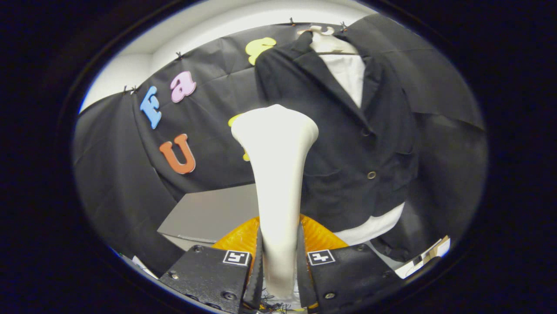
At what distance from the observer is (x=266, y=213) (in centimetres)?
11.1

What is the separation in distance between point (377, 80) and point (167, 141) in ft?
3.856

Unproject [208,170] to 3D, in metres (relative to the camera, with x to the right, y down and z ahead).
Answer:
(-0.510, 0.085, 0.865)

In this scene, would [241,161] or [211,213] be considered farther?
[241,161]

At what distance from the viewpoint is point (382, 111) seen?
261mm

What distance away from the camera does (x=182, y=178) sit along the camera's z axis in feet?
2.837

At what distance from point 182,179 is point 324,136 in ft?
3.498

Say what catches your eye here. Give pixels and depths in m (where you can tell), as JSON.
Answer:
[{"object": "grey panel", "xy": [213, 213], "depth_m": 0.414}, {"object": "garment steamer", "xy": [276, 174], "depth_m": 0.122}, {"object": "white shirt", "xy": [348, 74], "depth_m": 0.245}, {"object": "button", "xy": [371, 175], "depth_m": 0.304}, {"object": "pale hanger", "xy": [324, 39]}, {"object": "black jacket", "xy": [348, 144], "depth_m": 0.283}]

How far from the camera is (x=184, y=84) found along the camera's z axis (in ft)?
1.926

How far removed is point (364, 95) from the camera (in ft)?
0.818

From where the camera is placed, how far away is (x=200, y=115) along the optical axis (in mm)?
703

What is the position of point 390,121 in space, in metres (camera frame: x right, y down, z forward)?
(0.279, -0.113, 0.268)

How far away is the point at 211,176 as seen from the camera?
2.908 ft

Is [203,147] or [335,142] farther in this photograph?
[203,147]

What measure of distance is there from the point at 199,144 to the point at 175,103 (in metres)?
0.379

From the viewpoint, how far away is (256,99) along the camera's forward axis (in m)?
0.699

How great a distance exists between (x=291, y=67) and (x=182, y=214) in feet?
2.230

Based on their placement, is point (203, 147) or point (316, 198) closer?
point (316, 198)
